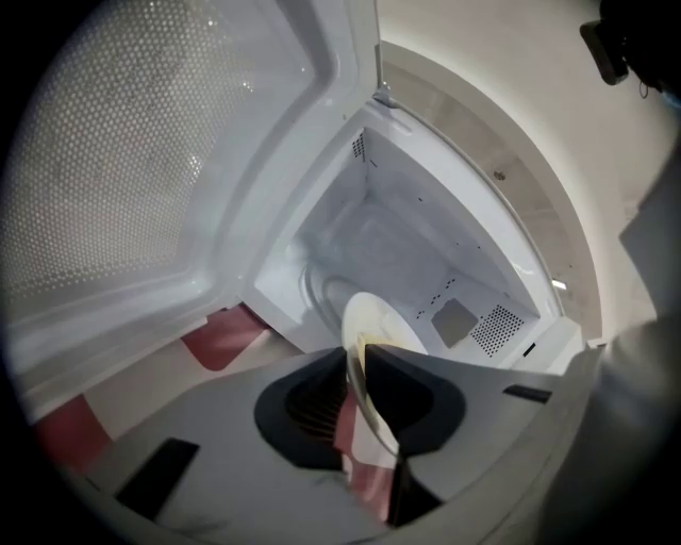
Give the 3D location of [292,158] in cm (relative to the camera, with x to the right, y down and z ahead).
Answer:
(-3.5, -6.9, 8.5)

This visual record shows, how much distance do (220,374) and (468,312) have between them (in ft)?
1.13

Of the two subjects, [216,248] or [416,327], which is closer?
[216,248]

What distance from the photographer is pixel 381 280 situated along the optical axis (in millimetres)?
390

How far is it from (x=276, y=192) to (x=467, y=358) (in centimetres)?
29.4

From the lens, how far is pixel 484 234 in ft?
0.37

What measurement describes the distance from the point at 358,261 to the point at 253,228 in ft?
0.97

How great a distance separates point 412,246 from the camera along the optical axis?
360 millimetres

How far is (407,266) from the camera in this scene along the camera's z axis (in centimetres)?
37.4

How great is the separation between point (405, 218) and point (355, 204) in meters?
0.11

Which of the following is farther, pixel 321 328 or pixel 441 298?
pixel 441 298

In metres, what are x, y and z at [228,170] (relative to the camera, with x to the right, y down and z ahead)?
(-0.062, -0.051, 0.064)

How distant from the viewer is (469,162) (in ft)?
0.31

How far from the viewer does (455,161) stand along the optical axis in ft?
0.32

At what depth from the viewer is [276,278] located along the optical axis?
0.18 m

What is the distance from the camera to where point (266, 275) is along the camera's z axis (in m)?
0.16

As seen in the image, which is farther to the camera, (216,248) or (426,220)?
(426,220)

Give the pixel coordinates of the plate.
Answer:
(382,319)
